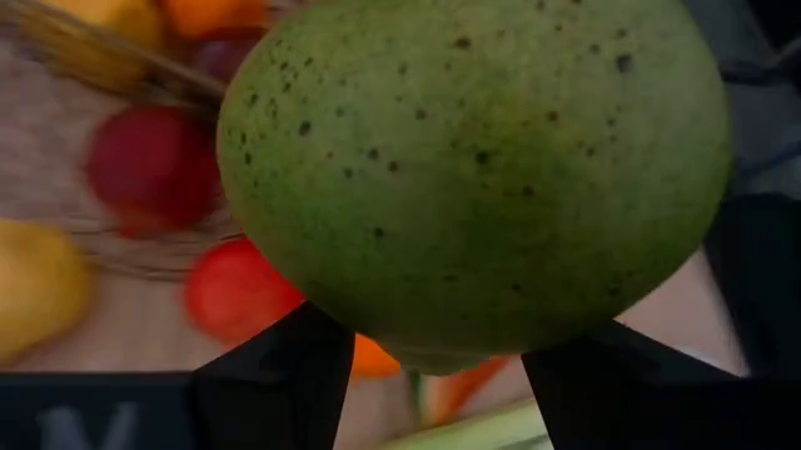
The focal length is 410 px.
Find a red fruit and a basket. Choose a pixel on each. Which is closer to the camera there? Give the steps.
Red fruit: pixel (152, 168), depth ≈ 23.5 cm
Basket: pixel (54, 110), depth ≈ 30.9 cm
Comparison: 23.5 < 30.9
Closer to the camera: red fruit
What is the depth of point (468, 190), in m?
0.047
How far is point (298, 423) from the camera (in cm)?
6.2
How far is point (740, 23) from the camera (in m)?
2.245
